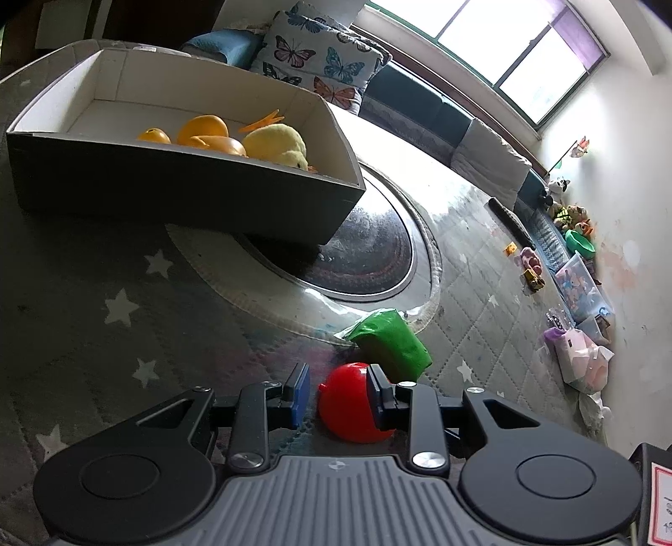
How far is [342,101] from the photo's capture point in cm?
132.3

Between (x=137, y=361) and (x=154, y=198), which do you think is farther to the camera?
(x=154, y=198)

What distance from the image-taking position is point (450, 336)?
29.5 centimetres

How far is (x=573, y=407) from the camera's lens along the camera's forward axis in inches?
14.42

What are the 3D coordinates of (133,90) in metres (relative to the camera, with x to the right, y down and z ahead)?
(-0.225, -0.225, 0.230)

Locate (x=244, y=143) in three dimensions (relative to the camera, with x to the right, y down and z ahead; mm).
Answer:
(-82, -134, 242)

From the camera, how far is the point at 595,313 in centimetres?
141.2

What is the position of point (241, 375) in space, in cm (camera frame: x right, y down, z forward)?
(-5.8, 4.8, 17.5)

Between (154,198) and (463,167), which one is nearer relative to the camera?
(154,198)

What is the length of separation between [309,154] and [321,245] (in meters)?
0.118

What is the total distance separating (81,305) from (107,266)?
33 millimetres

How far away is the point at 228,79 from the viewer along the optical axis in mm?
266

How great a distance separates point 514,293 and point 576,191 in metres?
2.311

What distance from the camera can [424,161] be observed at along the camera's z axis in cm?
56.6

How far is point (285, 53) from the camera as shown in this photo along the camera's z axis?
115.7cm

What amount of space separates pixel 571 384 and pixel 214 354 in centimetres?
50.7

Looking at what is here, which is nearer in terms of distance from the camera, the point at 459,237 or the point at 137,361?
the point at 137,361

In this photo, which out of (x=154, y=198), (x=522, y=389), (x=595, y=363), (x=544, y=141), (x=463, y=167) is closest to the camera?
(x=154, y=198)

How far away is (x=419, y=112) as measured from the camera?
1621 mm

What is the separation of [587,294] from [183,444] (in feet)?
6.974

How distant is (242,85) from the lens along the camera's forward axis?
0.907 feet

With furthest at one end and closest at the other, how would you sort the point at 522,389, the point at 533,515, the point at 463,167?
the point at 463,167
the point at 522,389
the point at 533,515
